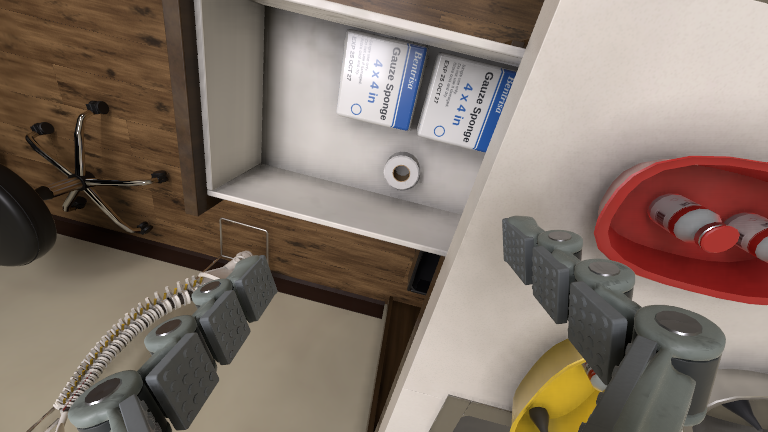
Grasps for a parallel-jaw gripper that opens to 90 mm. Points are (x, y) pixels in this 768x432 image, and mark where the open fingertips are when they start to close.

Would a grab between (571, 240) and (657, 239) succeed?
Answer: No

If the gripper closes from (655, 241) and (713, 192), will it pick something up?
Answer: Yes

